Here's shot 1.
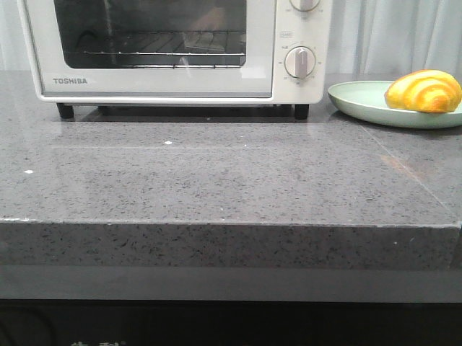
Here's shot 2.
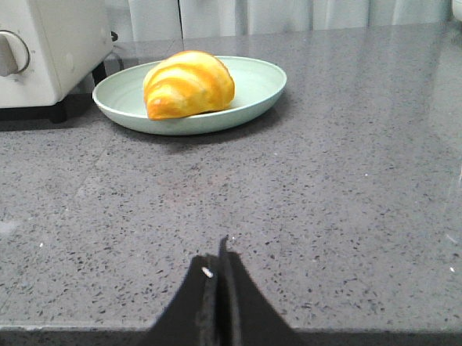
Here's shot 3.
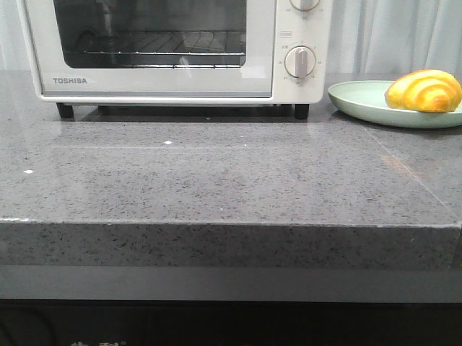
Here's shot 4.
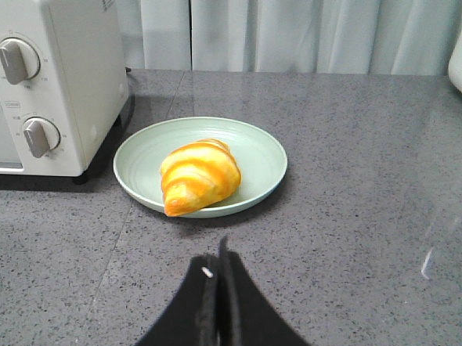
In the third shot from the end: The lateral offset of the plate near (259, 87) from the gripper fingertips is 1.9 inches to the right.
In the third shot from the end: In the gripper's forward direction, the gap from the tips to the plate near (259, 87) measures 12.9 inches.
